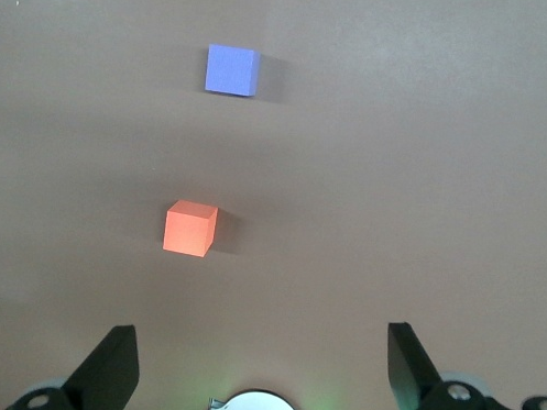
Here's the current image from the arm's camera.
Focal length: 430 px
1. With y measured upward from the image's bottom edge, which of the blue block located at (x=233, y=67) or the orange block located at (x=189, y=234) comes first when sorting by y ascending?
the orange block
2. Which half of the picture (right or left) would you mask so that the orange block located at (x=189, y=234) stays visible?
right
